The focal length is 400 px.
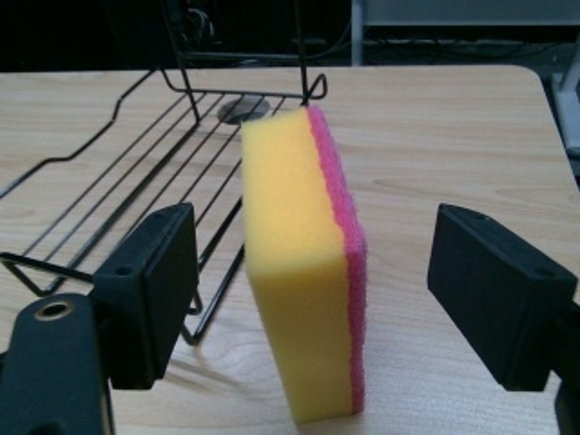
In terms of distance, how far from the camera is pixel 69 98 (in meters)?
0.437

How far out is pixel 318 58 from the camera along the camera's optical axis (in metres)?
1.869

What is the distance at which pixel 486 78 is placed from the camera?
0.347 m

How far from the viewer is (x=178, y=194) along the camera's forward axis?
292mm

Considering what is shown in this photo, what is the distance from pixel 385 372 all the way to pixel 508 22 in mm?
1540

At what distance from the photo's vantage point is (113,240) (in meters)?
0.265

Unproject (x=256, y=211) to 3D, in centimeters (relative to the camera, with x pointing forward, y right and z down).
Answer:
(10.6, -0.9, -0.2)

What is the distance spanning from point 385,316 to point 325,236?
4.75 inches

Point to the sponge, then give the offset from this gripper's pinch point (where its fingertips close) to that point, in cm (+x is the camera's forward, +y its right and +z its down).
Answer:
(303, 272), offset (-1.9, -0.3, 0.7)

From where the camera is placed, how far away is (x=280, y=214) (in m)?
0.103

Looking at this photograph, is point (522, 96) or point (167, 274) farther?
point (522, 96)

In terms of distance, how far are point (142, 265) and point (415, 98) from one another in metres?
0.322

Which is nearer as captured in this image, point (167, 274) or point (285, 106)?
point (167, 274)

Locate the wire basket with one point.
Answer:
(124, 182)

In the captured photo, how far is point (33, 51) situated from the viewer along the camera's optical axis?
1.289 metres

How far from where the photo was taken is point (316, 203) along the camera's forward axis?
0.104 metres

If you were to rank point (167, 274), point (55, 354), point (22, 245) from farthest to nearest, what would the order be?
point (22, 245)
point (167, 274)
point (55, 354)

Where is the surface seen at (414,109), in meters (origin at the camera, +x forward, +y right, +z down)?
(0.329, 0.103, -0.090)

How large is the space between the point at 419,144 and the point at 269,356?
19.3 cm
